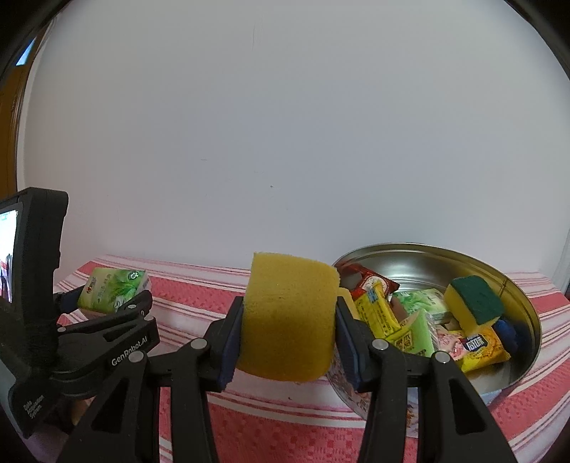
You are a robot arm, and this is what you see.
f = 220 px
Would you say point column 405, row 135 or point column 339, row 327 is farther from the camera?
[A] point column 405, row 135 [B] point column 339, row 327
A

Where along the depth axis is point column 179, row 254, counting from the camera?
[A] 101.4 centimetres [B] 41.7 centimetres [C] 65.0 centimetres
B

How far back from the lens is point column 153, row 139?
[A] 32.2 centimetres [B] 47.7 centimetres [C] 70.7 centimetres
A

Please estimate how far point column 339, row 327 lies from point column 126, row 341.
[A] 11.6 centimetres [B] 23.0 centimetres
A

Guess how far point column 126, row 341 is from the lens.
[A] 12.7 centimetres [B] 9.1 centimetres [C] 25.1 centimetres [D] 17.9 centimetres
B

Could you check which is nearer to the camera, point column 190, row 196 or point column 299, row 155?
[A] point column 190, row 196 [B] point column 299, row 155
B

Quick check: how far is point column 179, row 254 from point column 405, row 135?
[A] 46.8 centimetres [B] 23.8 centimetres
A

